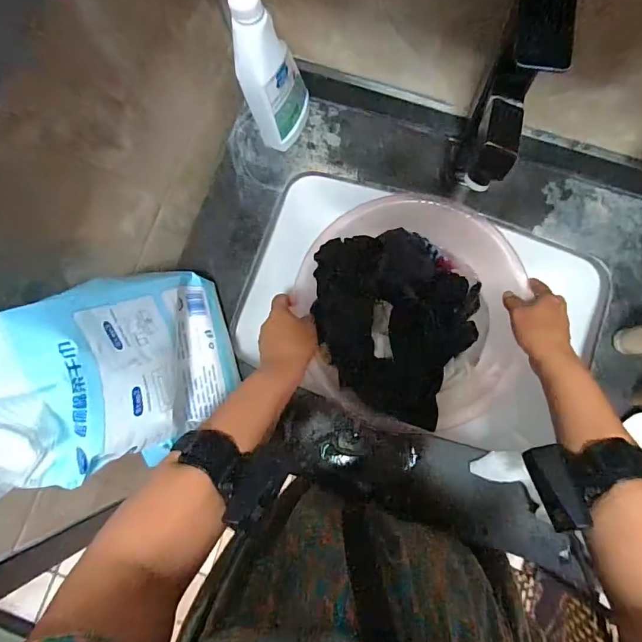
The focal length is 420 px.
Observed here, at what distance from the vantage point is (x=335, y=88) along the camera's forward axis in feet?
1.977

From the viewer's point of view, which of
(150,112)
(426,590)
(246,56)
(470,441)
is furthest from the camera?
(470,441)

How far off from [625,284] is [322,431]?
45.2 cm

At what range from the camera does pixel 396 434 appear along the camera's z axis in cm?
54.1

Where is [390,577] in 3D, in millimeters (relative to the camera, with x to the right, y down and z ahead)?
(60, 213, 350)

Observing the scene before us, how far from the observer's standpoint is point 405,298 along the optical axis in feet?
1.906

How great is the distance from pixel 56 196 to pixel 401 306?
1.316 feet

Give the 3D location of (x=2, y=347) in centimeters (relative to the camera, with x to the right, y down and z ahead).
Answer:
(-21.9, 1.8, 31.5)

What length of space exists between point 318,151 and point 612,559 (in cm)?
57.2

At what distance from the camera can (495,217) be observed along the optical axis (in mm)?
576

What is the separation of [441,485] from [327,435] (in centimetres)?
15.8

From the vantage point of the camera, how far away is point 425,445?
21.20 inches

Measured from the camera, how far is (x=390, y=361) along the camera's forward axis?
55.6cm

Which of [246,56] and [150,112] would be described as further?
[150,112]

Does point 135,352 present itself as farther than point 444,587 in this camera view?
Yes

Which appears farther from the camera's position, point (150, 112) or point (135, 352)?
point (150, 112)

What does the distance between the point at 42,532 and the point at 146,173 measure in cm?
45.7

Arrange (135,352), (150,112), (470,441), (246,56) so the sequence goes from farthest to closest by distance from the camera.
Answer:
(470,441) > (150,112) > (246,56) > (135,352)

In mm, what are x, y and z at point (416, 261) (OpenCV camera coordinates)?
(143, -87, 609)

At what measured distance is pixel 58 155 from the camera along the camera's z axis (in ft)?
1.317

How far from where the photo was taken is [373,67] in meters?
0.516

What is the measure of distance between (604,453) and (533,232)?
12.74 inches

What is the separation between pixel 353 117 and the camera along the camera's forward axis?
60.8cm
